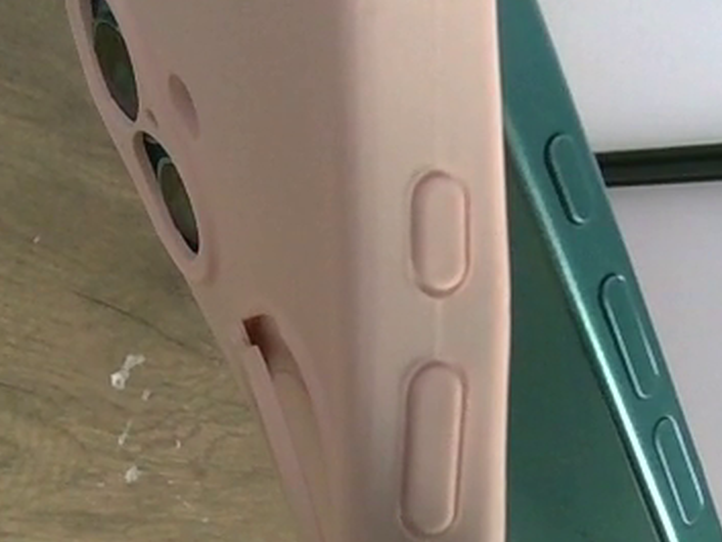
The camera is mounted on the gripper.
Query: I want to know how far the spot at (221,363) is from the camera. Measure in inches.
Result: It's about 16.2 in away.
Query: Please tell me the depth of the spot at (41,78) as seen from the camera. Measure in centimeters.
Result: The depth is 32.8 cm.
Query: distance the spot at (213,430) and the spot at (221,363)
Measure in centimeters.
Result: About 3.5 cm, straight-line.
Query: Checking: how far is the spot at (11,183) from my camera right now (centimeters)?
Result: Roughly 31.3 cm from the viewpoint.
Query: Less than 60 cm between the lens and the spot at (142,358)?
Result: Yep
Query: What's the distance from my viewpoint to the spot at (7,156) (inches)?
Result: Close to 12.3 in.
